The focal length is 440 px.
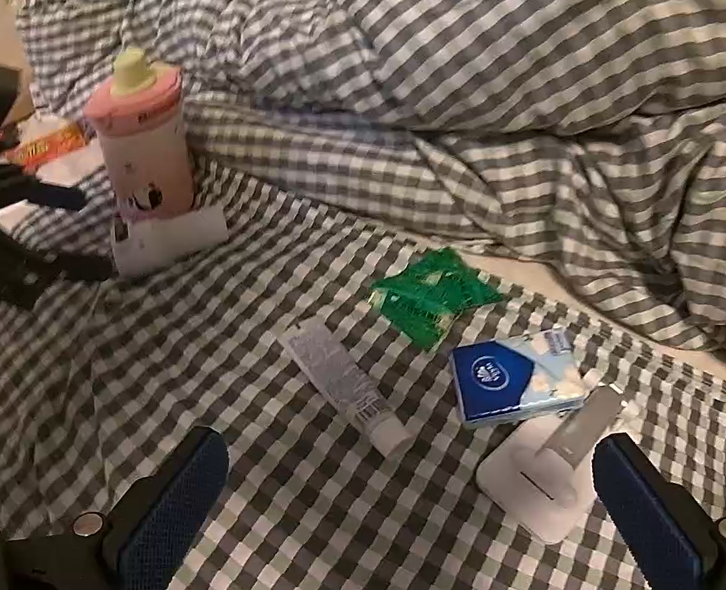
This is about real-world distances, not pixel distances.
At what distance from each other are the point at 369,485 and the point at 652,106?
0.953 feet

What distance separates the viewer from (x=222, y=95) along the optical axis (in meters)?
0.399

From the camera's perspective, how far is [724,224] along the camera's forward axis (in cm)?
21.0

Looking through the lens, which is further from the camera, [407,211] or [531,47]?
[407,211]

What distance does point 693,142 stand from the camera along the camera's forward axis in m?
0.208

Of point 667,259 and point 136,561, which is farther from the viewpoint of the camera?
point 667,259

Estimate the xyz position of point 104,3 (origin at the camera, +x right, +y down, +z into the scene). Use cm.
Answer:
(-33.4, -35.7, 38.6)

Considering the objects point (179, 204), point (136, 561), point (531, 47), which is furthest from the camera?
point (179, 204)

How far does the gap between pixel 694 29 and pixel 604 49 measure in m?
0.061

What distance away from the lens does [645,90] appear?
0.210 metres

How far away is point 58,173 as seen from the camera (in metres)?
0.450

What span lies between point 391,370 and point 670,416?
197 mm

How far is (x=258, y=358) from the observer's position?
0.913 feet

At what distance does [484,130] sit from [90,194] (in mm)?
390

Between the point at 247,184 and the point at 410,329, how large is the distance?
21.6cm

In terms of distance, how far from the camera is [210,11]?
356 mm

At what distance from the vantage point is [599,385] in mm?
242

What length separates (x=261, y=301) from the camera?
310 mm

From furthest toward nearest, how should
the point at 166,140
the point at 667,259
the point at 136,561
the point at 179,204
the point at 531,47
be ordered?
the point at 179,204 → the point at 166,140 → the point at 667,259 → the point at 531,47 → the point at 136,561

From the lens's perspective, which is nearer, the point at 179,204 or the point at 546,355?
the point at 546,355

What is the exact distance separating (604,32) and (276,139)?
0.276 m

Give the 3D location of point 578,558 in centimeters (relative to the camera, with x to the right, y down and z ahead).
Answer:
(11.1, 14.1, 18.4)

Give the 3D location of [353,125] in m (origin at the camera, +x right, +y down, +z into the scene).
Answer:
(-0.010, -0.145, 0.361)
